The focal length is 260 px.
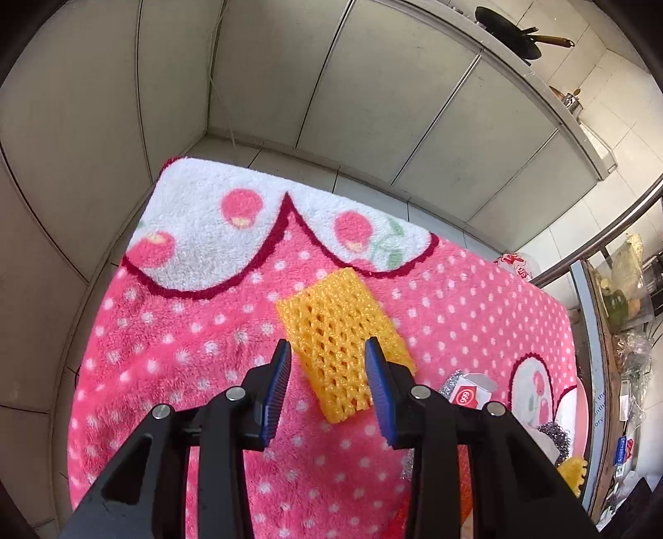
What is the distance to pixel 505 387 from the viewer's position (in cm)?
18.1

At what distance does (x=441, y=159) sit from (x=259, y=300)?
90.2 centimetres

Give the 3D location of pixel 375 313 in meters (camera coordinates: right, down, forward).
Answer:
(0.027, 0.018, 0.147)

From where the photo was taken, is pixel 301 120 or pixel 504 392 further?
pixel 301 120

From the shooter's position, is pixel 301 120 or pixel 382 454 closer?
pixel 382 454

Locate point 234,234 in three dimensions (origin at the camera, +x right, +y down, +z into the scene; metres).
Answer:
(-0.061, -0.030, 0.155)

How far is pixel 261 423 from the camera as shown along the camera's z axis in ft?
0.23

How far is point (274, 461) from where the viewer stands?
111 mm

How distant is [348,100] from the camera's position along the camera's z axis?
0.67 metres

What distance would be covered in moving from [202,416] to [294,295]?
0.317 feet

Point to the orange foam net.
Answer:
(342,342)

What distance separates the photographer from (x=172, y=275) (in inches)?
5.16

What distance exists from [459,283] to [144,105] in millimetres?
743

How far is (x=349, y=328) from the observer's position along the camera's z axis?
0.459 feet

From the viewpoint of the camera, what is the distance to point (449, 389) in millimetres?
152

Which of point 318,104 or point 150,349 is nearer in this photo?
point 150,349

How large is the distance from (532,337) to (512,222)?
99.5 cm

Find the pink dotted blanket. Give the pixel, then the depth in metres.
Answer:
(187, 332), 0.123 metres

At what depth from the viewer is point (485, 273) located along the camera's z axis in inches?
8.62
